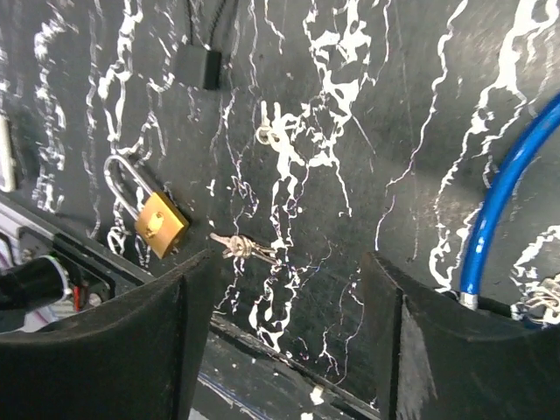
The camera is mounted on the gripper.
What direction, left or right, puts the gripper in line with the brass padlock?
[A] right
[B] left
[B]
How far is the brass padlock in front of your fingers, counting only the direction they point?
[A] 3.7 inches
[B] 5.8 inches
[C] 2.4 inches
[B]
